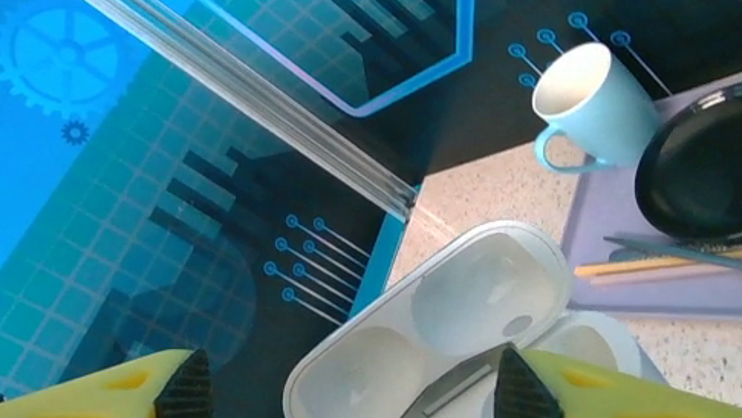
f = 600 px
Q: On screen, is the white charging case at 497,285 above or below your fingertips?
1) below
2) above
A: 2)
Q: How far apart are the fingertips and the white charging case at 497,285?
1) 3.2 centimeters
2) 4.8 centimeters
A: 1)
